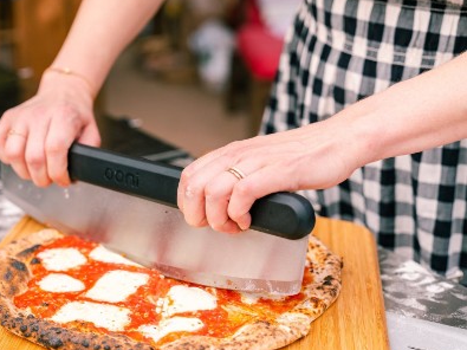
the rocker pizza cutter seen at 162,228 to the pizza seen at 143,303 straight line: 7.9 centimetres
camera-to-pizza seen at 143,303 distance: 102.8 centimetres
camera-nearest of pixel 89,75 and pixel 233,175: Pixel 233,175
